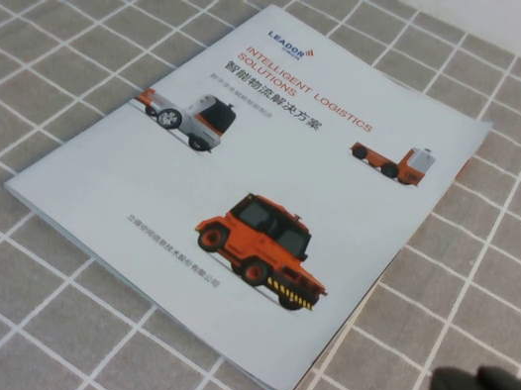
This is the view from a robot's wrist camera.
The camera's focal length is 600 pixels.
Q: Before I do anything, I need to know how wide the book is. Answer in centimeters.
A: 21.6 cm
